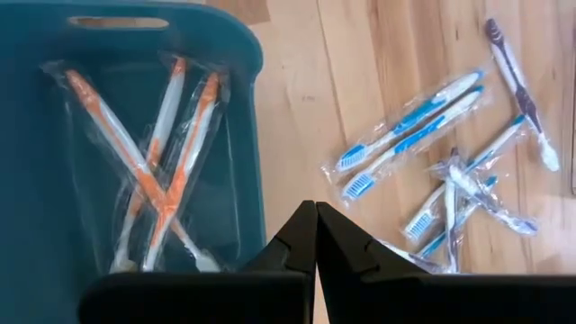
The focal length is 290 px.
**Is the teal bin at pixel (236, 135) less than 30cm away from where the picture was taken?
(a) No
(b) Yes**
(b)

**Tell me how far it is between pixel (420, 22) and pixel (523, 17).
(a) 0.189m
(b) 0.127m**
(b)

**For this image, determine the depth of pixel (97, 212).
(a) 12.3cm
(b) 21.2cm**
(b)

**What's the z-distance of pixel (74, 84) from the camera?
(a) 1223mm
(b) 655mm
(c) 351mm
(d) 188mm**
(d)

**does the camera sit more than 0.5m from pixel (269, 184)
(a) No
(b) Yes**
(a)

